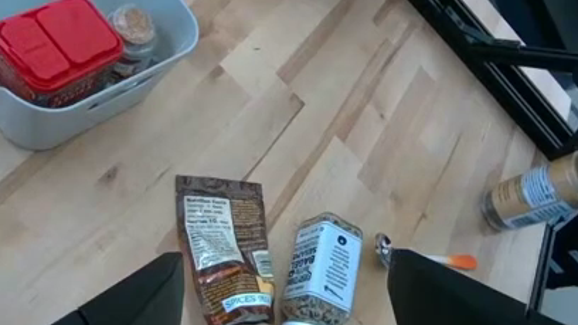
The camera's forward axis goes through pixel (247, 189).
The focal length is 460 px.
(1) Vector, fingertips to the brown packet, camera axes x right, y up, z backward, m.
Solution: (-0.029, -0.018, -0.253)
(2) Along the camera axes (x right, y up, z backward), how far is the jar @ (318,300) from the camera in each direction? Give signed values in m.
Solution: (0.053, -0.084, -0.346)
